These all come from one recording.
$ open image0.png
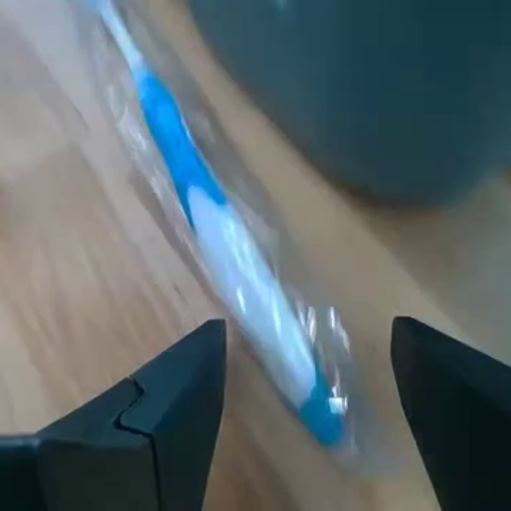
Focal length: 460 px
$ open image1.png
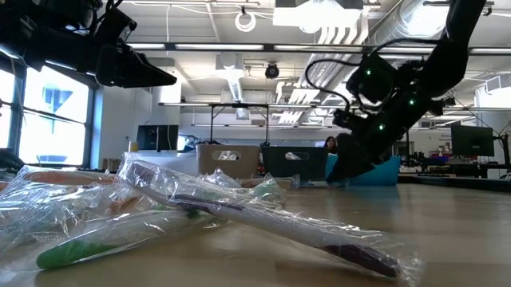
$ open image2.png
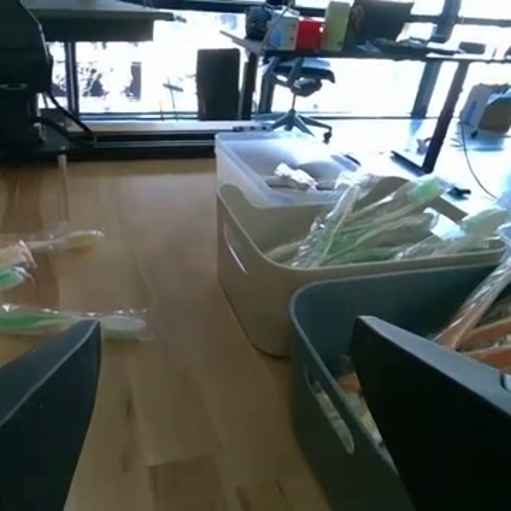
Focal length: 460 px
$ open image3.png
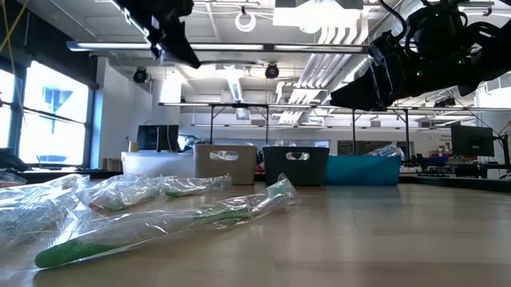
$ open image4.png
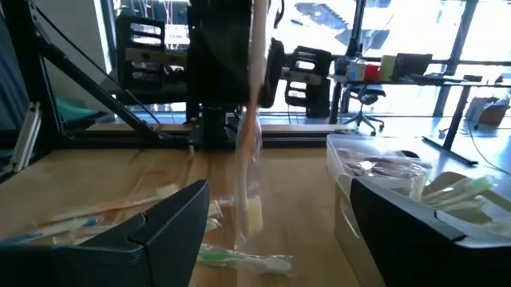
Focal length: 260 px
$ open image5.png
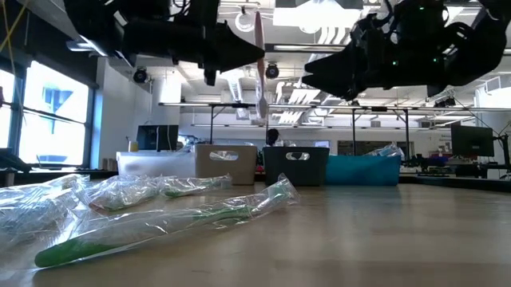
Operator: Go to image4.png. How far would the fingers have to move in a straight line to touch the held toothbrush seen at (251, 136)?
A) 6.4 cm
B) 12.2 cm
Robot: A)
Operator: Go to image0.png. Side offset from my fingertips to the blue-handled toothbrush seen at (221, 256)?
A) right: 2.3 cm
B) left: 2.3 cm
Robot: B)
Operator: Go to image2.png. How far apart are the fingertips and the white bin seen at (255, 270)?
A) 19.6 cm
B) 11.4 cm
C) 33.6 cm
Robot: A)
